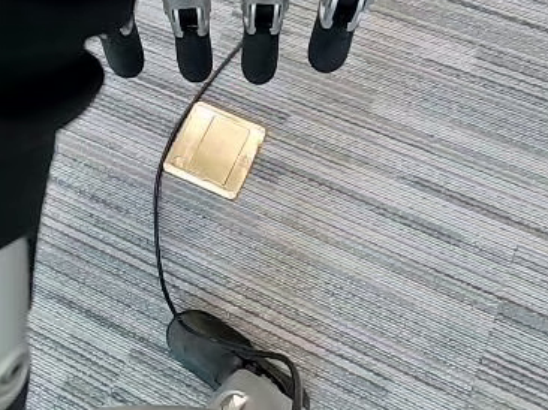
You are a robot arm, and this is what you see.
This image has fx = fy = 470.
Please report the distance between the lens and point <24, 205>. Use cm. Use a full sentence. Point <24, 205> has a depth from the camera of 6.7 cm.
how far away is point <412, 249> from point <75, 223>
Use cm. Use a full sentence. The estimated distance from point <412, 249> to point <75, 223> is 41.9 cm.
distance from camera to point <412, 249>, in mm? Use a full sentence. Measured from the camera, point <412, 249> is 595 mm away.
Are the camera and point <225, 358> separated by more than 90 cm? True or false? false
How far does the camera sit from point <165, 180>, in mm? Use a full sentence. Relative to the camera, point <165, 180> sits at a depth of 600 mm.
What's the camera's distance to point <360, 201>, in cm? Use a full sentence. From where the picture was taken, point <360, 201> is about 60.4 cm away.
